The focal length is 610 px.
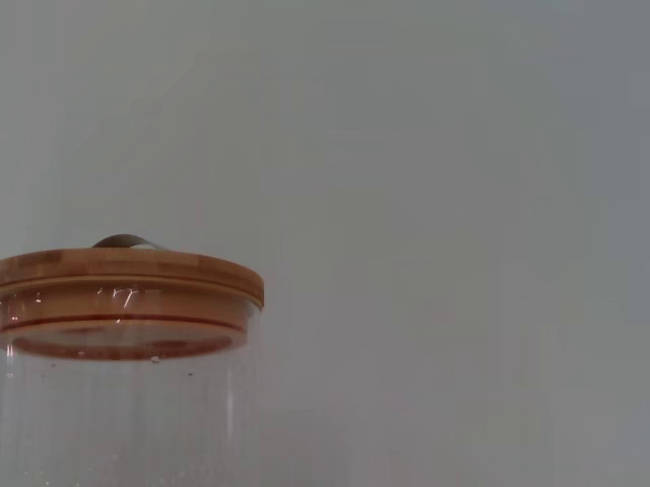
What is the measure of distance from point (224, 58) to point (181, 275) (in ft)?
0.898

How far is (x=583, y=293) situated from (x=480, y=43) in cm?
20.3

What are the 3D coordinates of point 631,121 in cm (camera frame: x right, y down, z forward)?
(21.3, -8.9, 44.2)

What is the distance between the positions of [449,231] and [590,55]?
6.58 inches

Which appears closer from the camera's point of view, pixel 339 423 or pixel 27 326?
pixel 27 326

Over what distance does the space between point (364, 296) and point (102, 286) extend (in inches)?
8.50

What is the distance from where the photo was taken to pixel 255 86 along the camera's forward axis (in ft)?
1.635

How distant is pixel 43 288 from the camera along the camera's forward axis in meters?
0.283

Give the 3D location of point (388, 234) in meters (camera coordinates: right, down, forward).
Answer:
(0.042, -0.008, 0.458)

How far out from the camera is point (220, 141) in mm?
495

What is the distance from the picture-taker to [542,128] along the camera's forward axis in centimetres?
45.3

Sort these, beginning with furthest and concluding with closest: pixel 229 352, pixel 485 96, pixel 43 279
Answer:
pixel 485 96, pixel 229 352, pixel 43 279

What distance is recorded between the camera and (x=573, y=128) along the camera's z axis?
44.9cm

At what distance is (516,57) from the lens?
46.7 cm

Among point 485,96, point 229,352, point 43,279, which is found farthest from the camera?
point 485,96

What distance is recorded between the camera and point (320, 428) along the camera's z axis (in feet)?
1.456

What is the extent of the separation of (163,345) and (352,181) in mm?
199

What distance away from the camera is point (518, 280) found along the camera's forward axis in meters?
0.436

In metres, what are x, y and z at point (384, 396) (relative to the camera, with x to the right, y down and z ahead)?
(0.037, 0.108, 0.439)

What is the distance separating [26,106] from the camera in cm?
53.1

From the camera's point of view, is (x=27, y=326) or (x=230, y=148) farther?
(x=230, y=148)

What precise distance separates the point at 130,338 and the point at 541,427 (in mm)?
274

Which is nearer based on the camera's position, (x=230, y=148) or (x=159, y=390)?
(x=159, y=390)
